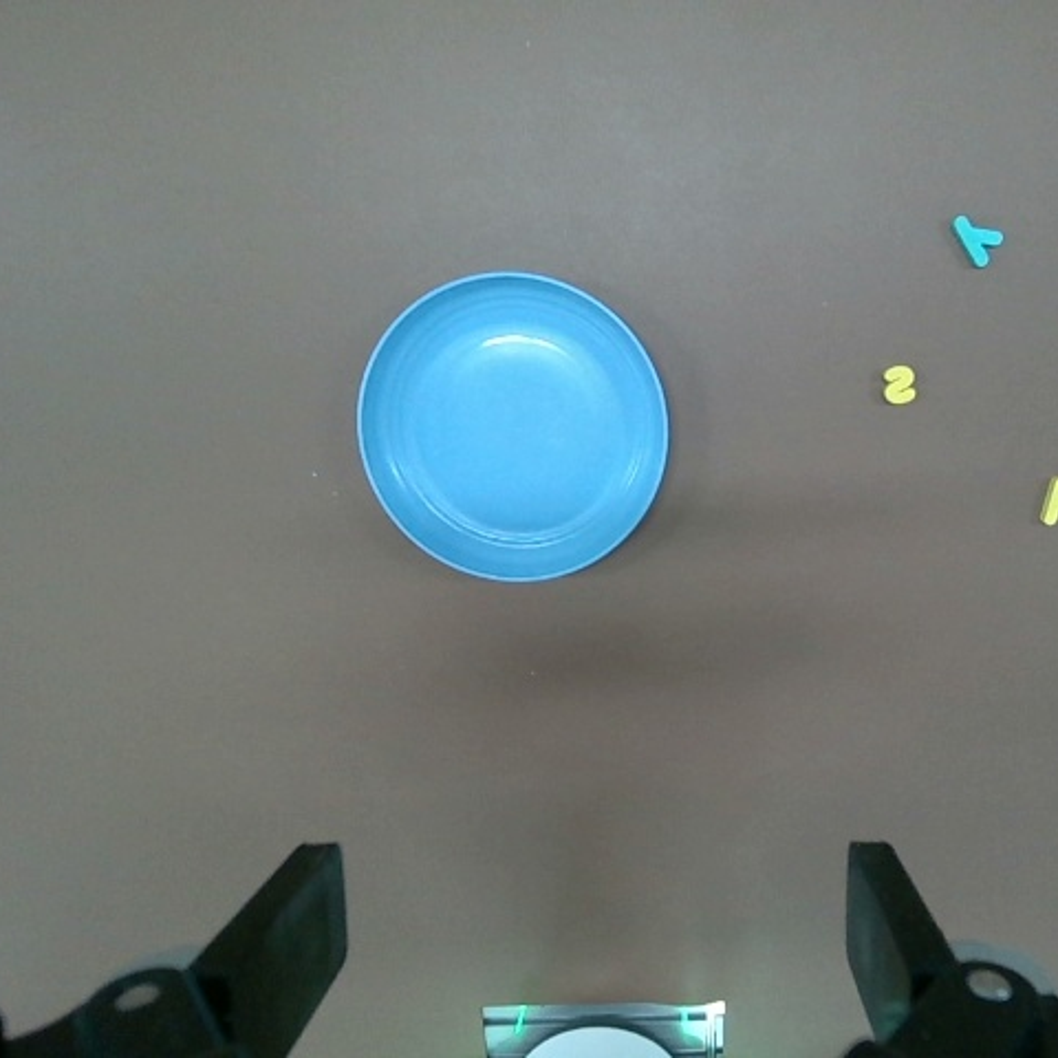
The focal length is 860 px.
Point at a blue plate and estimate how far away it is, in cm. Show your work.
Position in the image: (510, 408)
Edges: (360, 427), (666, 427)
Apparent span = 666 - 360 = 306 px
Actual span: about 19.6 cm
Distance from the camera = focal length * actual span / apparent span = 860 * 19.6 / 306 = 55.1 cm
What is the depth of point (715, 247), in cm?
54.2
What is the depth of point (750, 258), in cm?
54.3
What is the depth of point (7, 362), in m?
0.554
